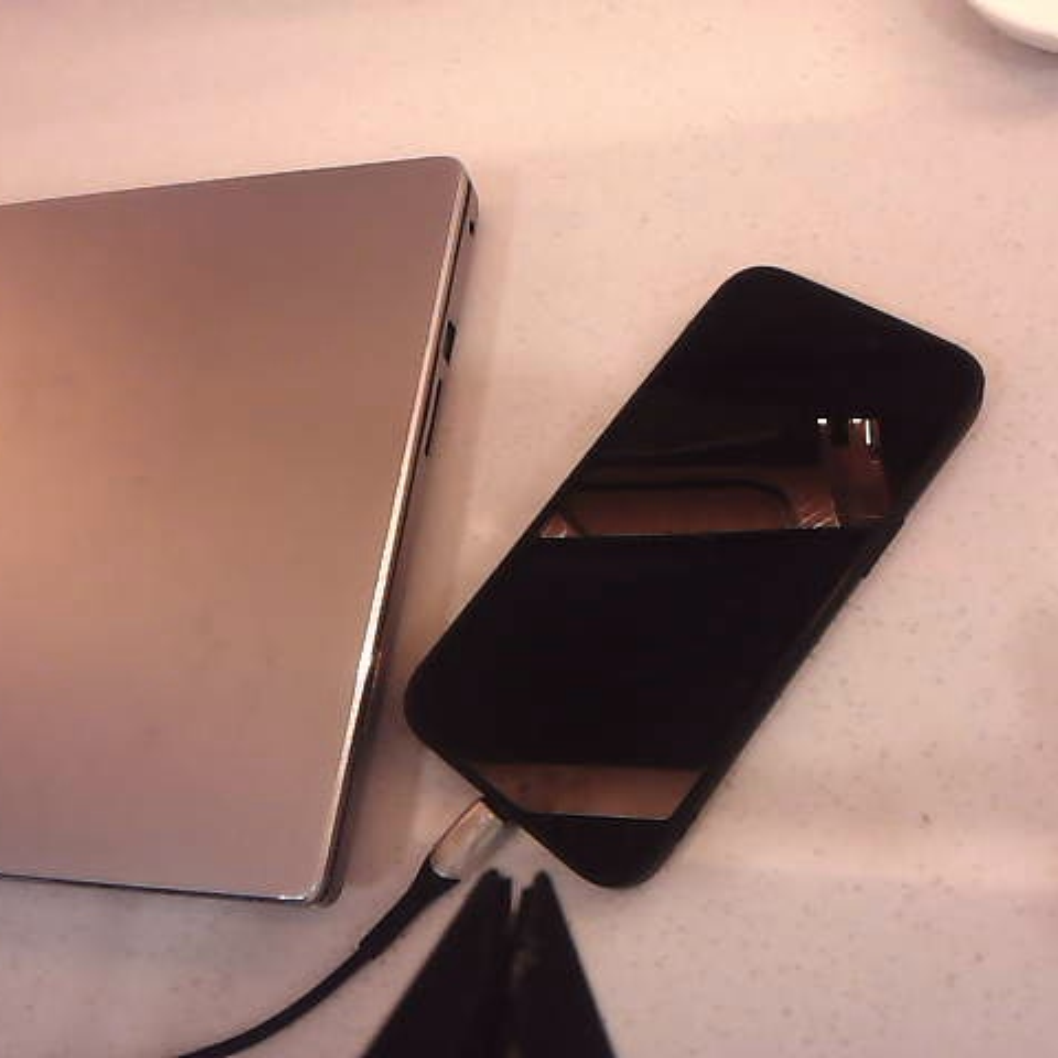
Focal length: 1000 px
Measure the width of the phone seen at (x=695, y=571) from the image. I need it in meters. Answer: Roughly 0.081 meters
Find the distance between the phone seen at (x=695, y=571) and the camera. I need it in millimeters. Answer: Roughly 255 millimeters
